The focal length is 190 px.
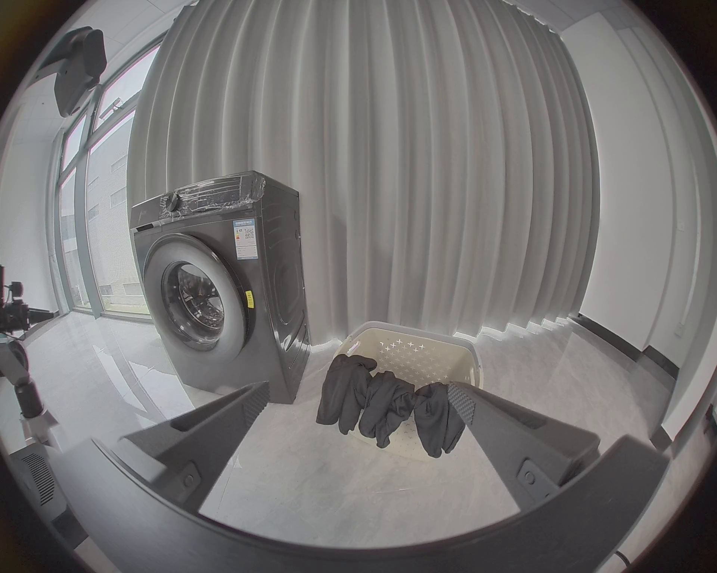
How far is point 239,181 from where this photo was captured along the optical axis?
0.429m

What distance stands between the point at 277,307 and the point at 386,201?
2.196 feet

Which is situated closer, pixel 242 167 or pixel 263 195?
pixel 263 195

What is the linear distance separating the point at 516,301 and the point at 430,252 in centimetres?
78.8

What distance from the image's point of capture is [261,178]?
453mm

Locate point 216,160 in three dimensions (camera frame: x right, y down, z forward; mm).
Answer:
(-754, -674, 776)

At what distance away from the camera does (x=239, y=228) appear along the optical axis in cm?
46.7

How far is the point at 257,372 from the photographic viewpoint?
0.627 m

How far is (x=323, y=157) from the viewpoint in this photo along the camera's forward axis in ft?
2.637

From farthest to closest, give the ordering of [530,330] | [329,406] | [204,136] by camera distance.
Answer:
[530,330]
[204,136]
[329,406]

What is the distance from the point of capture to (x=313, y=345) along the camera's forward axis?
1.072m

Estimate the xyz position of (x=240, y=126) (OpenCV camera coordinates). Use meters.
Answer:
(-0.612, -0.835, 0.730)

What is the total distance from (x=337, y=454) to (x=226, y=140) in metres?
1.458

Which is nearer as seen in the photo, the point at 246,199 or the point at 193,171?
the point at 246,199

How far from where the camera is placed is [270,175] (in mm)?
816

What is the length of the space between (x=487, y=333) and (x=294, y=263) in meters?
1.283

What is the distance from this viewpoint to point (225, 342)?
0.549 m

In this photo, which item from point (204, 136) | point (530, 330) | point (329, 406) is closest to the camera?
point (329, 406)

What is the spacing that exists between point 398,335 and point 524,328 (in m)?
1.189

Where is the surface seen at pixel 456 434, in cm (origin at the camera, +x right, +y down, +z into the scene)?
(20.4, 30.5, 31.5)

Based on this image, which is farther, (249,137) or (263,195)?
(249,137)

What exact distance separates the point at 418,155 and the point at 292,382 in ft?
3.852

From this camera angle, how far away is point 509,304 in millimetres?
1064
